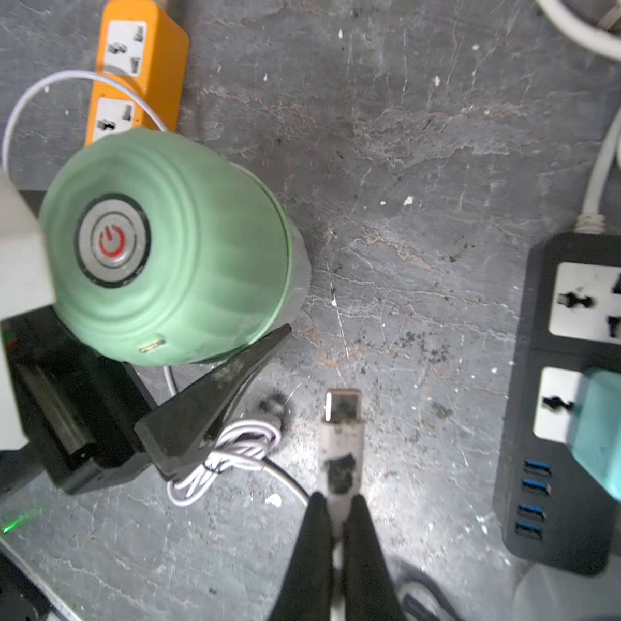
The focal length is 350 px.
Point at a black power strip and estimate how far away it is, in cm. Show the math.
Pixel: (591, 275)
Edge pixels: (544, 563), (597, 235)
Span in the image = sqrt((597 - 544)**2 + (563 - 235)**2) = 332 px
Physical span ~ 15.6 cm
Depth = focal length * physical span / span in the image = 350 * 15.6 / 332 = 16.4 cm
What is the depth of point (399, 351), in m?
0.224
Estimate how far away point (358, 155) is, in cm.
22.8
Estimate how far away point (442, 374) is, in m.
0.218
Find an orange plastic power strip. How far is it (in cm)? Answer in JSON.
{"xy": [143, 50], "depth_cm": 23.5}
